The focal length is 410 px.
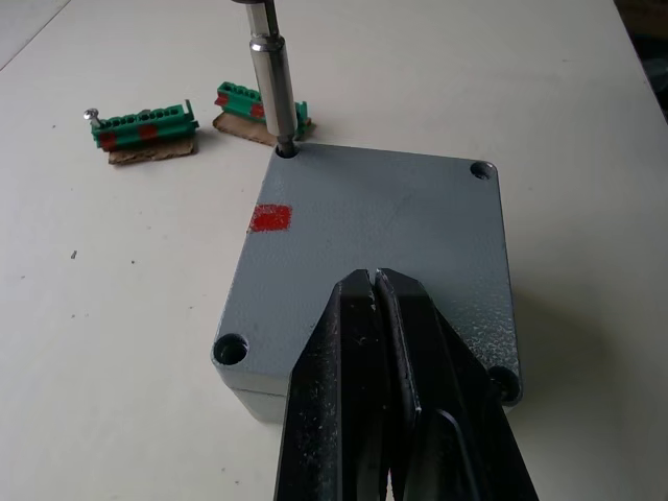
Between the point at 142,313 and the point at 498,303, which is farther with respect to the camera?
the point at 142,313

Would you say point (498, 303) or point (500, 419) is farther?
point (498, 303)

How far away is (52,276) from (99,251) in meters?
0.020

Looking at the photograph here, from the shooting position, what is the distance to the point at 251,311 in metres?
0.104

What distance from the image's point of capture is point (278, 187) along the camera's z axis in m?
0.126

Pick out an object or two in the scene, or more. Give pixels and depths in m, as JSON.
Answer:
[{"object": "lid", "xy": [376, 229], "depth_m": 0.114}]

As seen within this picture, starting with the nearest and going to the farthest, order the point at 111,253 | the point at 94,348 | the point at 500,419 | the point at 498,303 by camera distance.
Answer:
the point at 500,419, the point at 498,303, the point at 94,348, the point at 111,253

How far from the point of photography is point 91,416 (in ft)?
0.465

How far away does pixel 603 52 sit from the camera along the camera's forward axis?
0.274 m

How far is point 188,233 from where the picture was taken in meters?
0.186

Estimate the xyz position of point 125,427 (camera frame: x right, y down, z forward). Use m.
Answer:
(-0.072, 0.061, 0.140)

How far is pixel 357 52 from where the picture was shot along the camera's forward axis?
0.265 metres

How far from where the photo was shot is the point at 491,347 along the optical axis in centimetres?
9.7

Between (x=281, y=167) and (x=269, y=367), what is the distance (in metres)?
0.064

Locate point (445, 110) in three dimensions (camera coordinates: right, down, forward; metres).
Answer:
(0.064, -0.080, 0.236)

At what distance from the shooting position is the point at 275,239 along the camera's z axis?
11.7cm

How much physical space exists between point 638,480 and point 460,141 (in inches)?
6.49

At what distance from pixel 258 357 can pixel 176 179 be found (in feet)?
0.448
